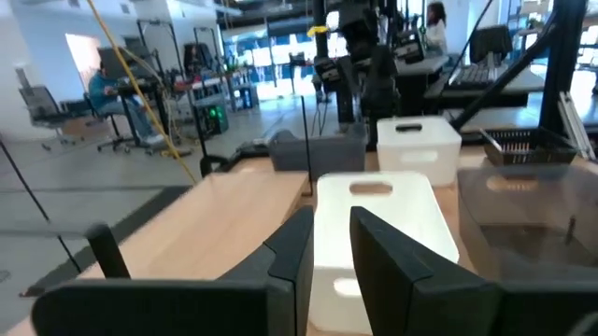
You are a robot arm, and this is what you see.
So how far away from us is pixel (158, 22) in this picture? Reply in plain English.
Relative to the camera, pixel (158, 22) sits at a depth of 15.7 ft.
Pixel (105, 69): less than 30 ft from camera?
yes
Depth to pixel (238, 53), please. Reply in plain English.
Pixel (238, 53) appears at a camera distance of 15.7 ft.
Depth check: which is nearer the camera, pixel (441, 63) or pixel (505, 220)? Reply in plain English.
Of pixel (441, 63) and pixel (505, 220), the one in front from the camera's view is pixel (505, 220).
Which one is closer up, pixel (491, 118) or pixel (287, 67)? Reply in plain English.
Between pixel (491, 118) and pixel (287, 67), the one that comes first in depth is pixel (491, 118).
